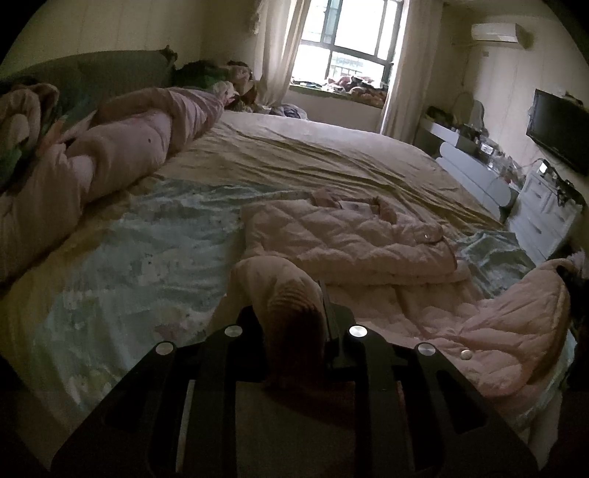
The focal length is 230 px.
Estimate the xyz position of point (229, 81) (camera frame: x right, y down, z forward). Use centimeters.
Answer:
(-57.5, -136.8, 161.9)

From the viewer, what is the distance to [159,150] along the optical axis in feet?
2.034

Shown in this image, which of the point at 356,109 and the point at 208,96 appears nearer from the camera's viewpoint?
the point at 208,96

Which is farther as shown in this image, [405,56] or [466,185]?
[405,56]

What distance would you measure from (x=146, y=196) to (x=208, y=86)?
1.427 m

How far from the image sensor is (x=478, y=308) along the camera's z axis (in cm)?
33.2

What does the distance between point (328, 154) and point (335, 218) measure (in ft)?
1.965

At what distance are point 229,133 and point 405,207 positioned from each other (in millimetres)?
903

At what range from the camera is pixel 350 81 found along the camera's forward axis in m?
2.333

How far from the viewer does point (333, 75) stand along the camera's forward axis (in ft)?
8.568

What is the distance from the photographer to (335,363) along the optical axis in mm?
64

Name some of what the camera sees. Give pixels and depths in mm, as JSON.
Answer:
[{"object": "bed", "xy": [313, 158], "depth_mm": 895}, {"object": "pink quilted coat", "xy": [350, 239], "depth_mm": 391}]

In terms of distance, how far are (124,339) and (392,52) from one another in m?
3.855

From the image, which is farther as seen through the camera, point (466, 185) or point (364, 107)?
point (364, 107)

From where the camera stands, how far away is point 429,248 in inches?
15.84

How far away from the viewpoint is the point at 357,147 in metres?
1.134

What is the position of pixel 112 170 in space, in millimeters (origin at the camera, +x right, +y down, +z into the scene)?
(-493, -175, 449)

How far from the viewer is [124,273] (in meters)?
0.334
